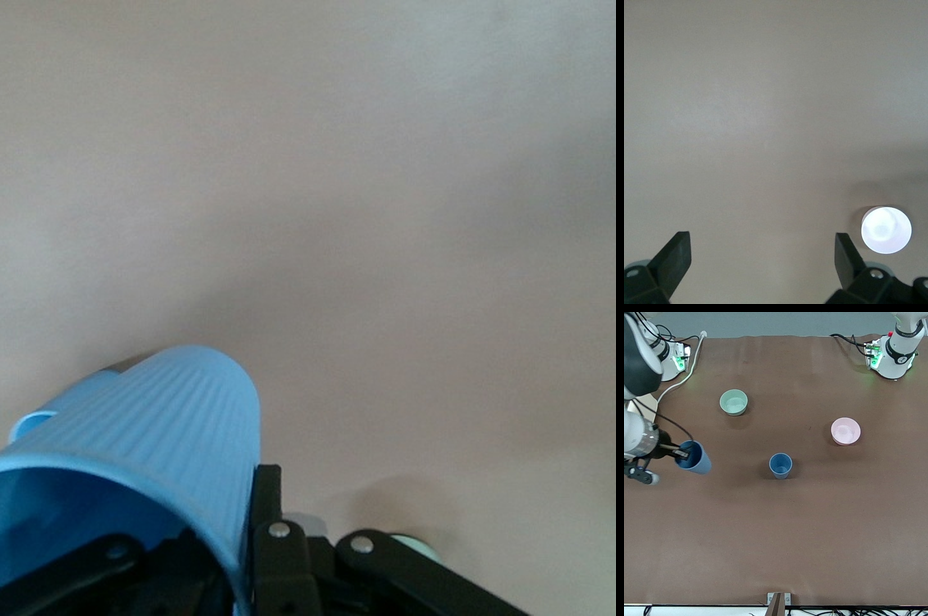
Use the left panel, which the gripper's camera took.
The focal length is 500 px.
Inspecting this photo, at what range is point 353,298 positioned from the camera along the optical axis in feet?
1.491

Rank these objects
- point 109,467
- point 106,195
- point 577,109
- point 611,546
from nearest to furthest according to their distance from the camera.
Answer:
1. point 109,467
2. point 577,109
3. point 106,195
4. point 611,546

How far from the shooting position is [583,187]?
0.408m

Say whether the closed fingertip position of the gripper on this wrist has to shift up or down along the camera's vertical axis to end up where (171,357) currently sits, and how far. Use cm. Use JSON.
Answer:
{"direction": "up", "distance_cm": 4.1}

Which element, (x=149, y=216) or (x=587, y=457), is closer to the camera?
(x=149, y=216)

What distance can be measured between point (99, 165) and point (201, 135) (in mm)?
96

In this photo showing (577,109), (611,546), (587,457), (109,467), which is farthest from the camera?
(611,546)

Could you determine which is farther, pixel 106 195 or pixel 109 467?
pixel 106 195

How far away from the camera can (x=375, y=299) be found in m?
0.453

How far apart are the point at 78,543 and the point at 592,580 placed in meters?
0.580

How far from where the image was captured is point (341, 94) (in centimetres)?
39.8

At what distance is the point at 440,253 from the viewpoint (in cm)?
43.5

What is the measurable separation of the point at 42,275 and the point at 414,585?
468 mm

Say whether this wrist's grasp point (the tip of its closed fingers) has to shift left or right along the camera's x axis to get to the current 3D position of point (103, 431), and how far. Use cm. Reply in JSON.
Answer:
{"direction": "left", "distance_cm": 2.9}

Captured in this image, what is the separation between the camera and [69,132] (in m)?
0.421

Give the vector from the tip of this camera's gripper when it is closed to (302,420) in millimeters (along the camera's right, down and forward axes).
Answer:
(12, 53, 337)

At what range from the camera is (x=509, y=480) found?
50.7 centimetres

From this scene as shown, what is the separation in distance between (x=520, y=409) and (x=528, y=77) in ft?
0.955

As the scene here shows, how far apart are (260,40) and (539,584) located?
24.09 inches

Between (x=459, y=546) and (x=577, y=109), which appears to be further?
(x=459, y=546)

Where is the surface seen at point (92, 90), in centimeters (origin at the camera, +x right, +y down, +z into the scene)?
(-18.2, -18.4, 40.9)

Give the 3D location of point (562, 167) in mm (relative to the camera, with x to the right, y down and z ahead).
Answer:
(203, -112, 404)

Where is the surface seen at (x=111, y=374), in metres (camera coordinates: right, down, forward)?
(-0.194, 0.065, 0.480)

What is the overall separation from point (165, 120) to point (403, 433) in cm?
36.6

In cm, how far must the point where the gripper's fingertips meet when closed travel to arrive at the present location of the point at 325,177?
31.0

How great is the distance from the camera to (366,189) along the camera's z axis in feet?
1.381

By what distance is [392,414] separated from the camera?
49.1cm
